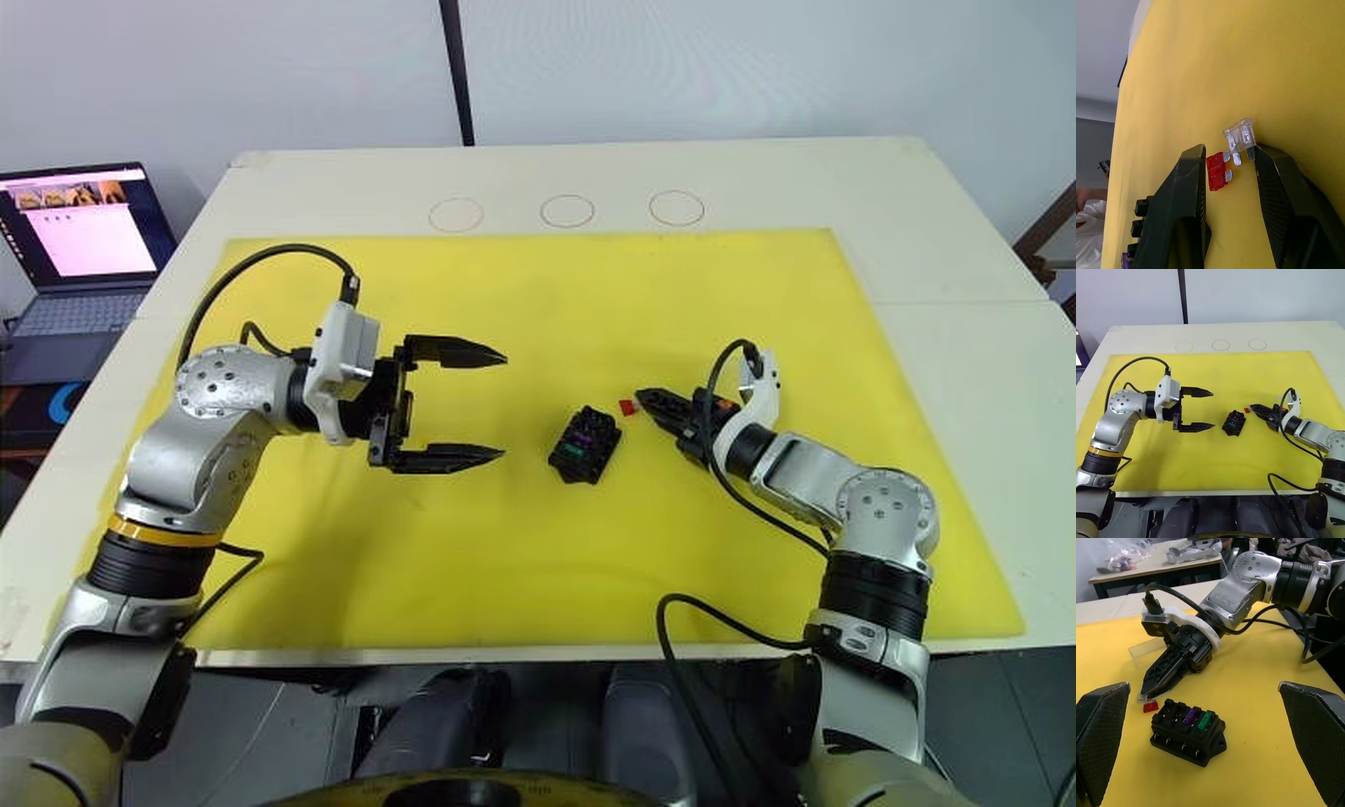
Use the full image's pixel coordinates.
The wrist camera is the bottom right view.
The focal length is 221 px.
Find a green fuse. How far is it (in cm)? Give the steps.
Position in the image: (1205, 720)
Edge pixels: (1200, 730), (1211, 712)
Span in pixels = sqrt((1211 - 1200)^2 + (730 - 712)^2) = 21 px
Actual span: about 2.0 cm
Depth = focal length * actual span / span in pixels = 221 * 2.0 / 21 = 21.0 cm
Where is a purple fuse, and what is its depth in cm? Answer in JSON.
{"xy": [1190, 716], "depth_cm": 20.6}
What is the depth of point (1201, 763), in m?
0.198
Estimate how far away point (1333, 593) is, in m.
0.248
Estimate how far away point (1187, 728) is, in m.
0.201
